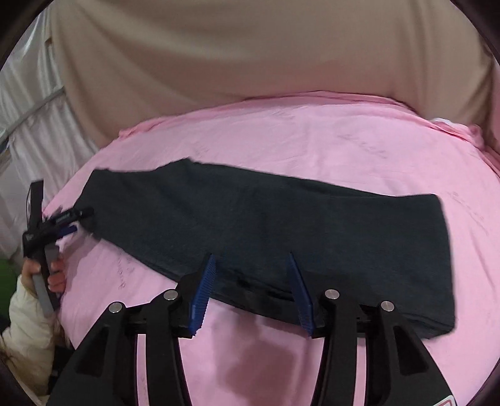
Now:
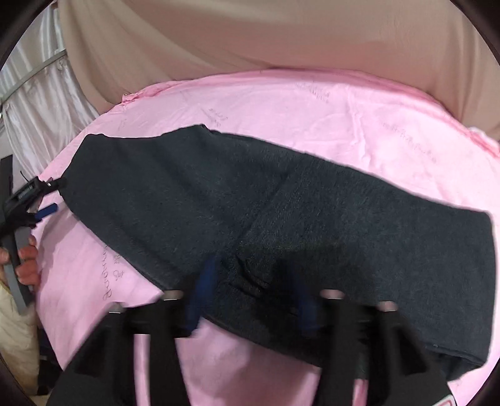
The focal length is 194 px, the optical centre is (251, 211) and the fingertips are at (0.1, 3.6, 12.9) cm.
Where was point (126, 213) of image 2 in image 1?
[133, 228]
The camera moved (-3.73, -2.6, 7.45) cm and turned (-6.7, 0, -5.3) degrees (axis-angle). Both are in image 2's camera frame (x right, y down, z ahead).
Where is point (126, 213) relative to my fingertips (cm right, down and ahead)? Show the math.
Match in image 1: (133, 228)
Lens distortion: noticeable, but triangulation still works here
Without the rotation = (133, 228) rotated by (6.7, 0, 5.3) degrees = (133, 194)
Shift in y = 194 − 213 = -19 px
Pixels from centre = 194 − 211 = -17 px
Depth = (focal length × move down − pixels from centre × move ahead) ÷ shift = (194 × (-2.6) − (-17) × 7.45) ÷ (-19) = (-504.4 − (-126.65)) ÷ (-19) = -377.75 ÷ (-19) = 19.9 cm
Right of the camera ≈ -15.1 cm
Down from the camera ≈ 0.3 cm
Offset = (right, down, depth) − fingertips = (-15.1, 0.3, 19.9) − (0.1, 3.6, 12.9) = (-15.2, -3.3, 7.0) cm
Between the fingers? no
